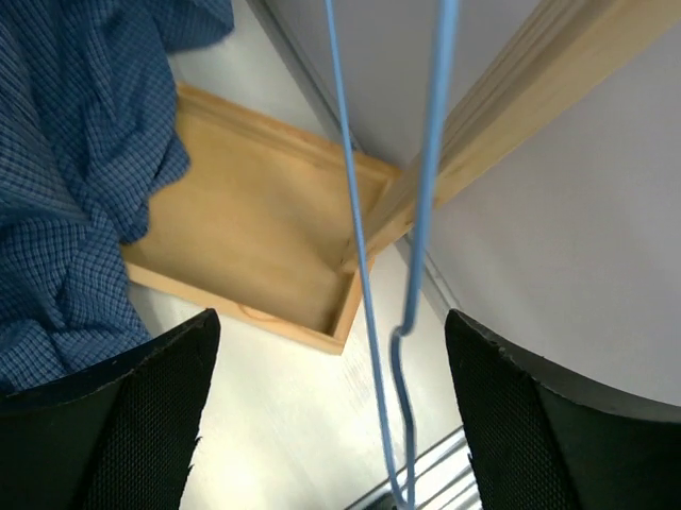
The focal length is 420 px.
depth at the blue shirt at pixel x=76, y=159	18 inches
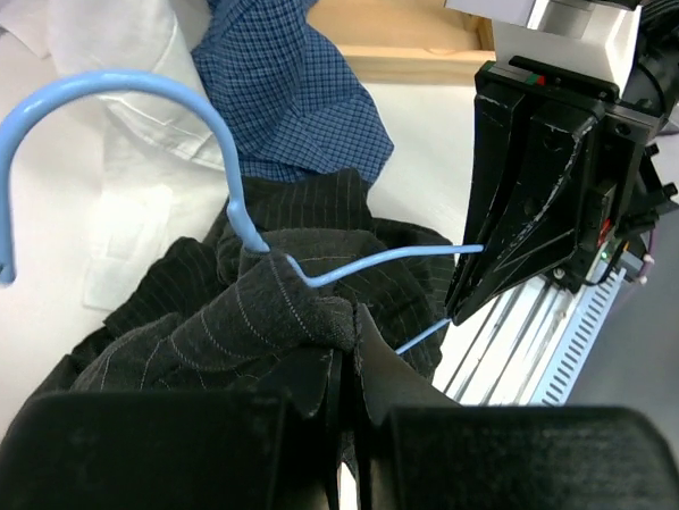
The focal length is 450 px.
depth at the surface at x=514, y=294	22 inches
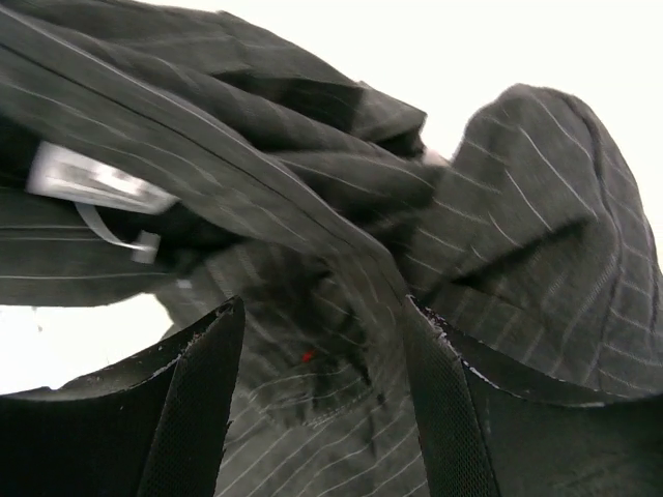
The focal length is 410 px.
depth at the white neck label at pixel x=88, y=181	5 inches
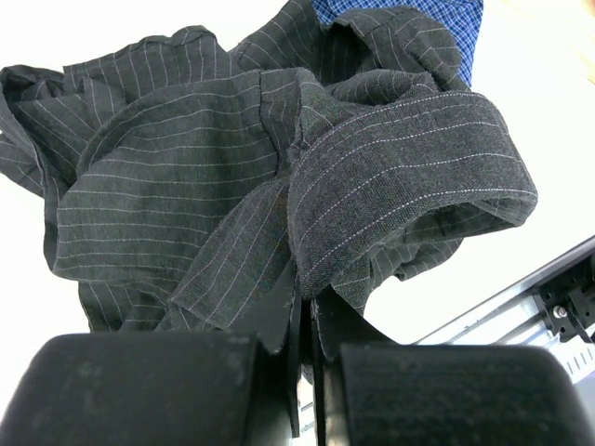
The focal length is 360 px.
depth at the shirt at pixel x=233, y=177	11 inches
